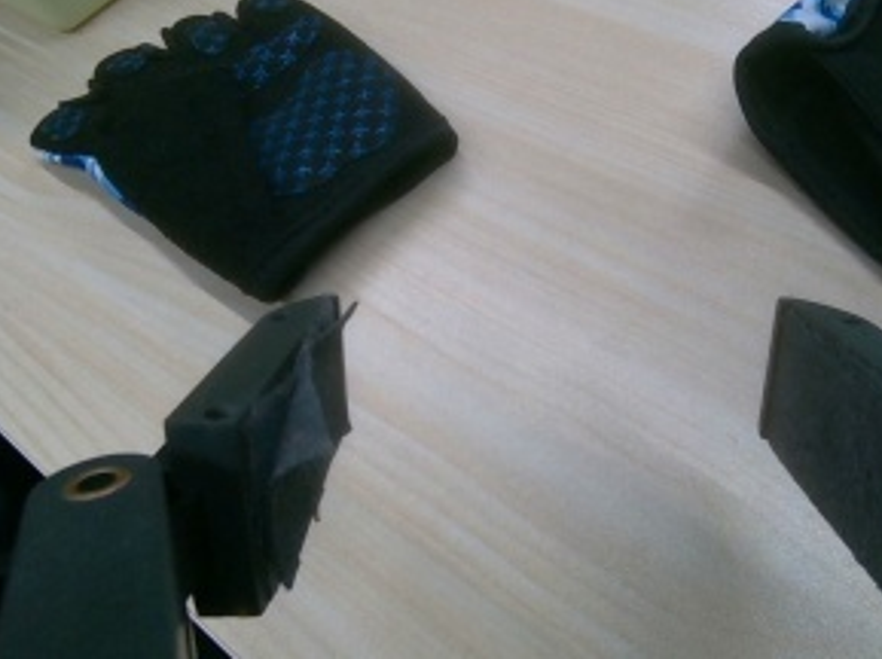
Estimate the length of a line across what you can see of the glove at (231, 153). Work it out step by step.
Actual size ~ 8.1 cm
Endpoints: (157, 228), (351, 34)
Size in the image = sqrt((351 - 157)**2 + (228 - 34)**2) = 274 px
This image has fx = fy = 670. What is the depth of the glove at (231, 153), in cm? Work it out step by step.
Depth = focal length * actual size / size in the image = 670 * 8.1 / 274 = 19.8 cm
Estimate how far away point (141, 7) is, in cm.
23.9
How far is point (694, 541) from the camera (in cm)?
12.5
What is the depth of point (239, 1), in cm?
22.0
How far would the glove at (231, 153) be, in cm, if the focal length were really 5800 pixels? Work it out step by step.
Depth = focal length * actual size / size in the image = 5800 * 8.1 / 274 = 171.5 cm
